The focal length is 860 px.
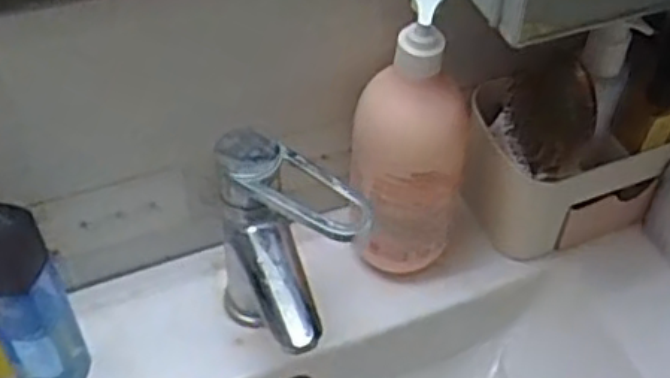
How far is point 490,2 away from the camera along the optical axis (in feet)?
1.633

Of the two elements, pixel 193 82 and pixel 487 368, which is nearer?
pixel 193 82

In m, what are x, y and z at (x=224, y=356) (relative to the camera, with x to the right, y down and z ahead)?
(-0.080, 0.122, 0.649)

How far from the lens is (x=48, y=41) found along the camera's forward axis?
1.660ft

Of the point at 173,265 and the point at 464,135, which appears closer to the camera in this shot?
the point at 464,135

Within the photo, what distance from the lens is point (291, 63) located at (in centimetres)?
58.4

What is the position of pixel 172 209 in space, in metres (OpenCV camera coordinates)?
(-0.119, 0.015, 0.648)

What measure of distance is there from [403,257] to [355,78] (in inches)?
5.60

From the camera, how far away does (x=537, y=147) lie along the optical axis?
0.549 m

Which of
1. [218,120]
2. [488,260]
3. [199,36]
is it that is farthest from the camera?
[488,260]

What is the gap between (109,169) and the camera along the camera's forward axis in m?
0.603

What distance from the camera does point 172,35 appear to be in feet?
1.751

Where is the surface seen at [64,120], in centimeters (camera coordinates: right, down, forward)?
(-17.0, -4.4, 55.8)

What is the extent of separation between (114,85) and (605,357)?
1.363 feet

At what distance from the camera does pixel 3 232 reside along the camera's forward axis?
51.1 centimetres

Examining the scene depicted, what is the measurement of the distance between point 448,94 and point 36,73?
0.830 ft

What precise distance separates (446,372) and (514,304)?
0.077 meters

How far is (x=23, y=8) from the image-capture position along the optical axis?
1.568ft

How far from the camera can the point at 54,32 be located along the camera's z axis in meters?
0.502

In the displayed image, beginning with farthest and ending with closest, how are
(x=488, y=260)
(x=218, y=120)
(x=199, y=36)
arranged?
(x=488, y=260), (x=218, y=120), (x=199, y=36)

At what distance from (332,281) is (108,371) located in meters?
0.171

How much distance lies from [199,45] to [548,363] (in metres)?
0.366
